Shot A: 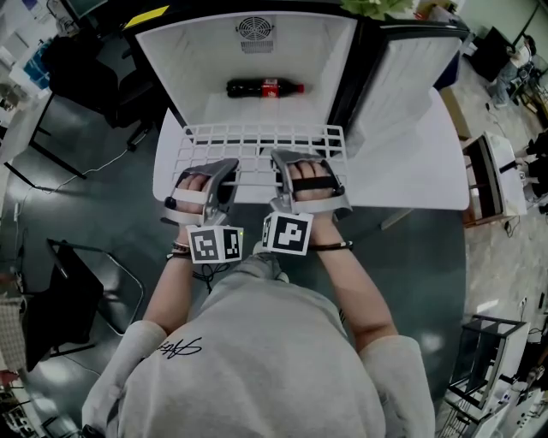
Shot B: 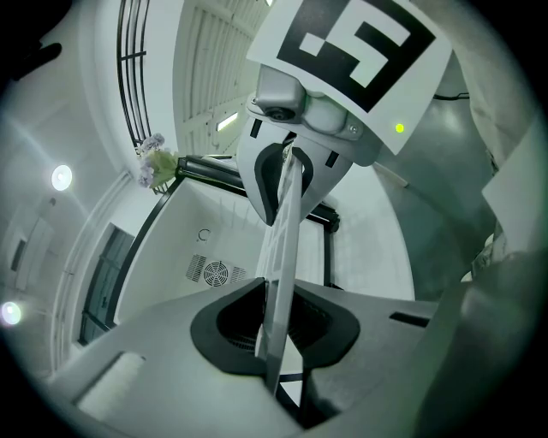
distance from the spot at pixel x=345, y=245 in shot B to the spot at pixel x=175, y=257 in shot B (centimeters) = 51.3
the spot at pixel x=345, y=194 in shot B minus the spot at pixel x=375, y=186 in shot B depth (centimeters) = 10.3
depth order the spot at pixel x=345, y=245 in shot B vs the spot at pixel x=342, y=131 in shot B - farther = spot at pixel x=345, y=245 in shot B
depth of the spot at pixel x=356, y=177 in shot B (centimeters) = 34.8
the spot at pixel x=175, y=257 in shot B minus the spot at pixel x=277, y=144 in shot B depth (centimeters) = 25.3
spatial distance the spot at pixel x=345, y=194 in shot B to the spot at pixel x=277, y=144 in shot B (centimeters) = 36.3
